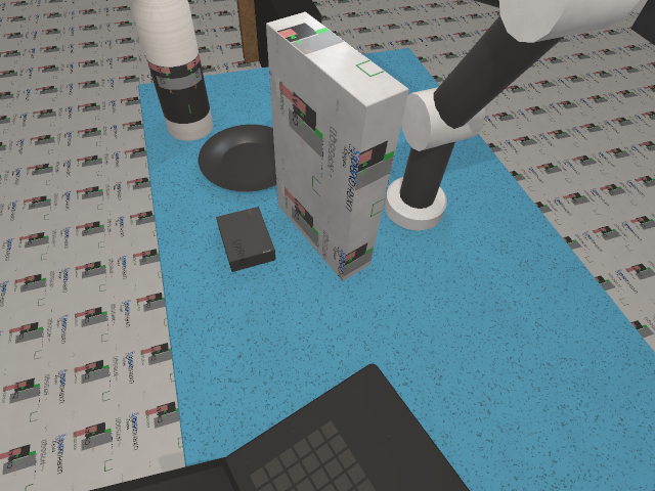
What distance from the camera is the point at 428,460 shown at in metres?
0.513

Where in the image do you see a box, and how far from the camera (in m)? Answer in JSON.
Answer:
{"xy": [246, 238], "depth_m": 0.675}

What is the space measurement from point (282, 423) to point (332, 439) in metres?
0.062

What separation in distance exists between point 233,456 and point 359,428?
15.2cm

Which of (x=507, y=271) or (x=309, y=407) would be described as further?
(x=507, y=271)

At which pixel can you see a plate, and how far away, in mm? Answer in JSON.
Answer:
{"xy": [239, 159], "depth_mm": 817}

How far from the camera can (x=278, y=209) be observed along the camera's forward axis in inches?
29.64

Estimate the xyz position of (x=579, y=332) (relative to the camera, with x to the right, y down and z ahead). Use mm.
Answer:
(368, 128, 636)

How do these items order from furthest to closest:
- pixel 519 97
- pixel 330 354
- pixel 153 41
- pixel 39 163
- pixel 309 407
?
pixel 519 97 > pixel 39 163 > pixel 153 41 > pixel 330 354 > pixel 309 407

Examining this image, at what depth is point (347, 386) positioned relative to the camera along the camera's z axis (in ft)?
1.842

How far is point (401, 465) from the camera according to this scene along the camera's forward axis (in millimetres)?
508

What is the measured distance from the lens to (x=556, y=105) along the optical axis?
2.522m

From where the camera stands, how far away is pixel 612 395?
58.3 cm

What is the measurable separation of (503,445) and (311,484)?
24.0 centimetres

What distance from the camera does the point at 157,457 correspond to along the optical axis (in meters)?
1.328

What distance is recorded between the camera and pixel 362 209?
1.811 feet

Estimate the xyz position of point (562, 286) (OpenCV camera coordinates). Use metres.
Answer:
(0.368, 0.065, 0.683)

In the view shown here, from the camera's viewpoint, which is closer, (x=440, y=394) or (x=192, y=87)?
(x=440, y=394)

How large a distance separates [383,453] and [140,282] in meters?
1.422
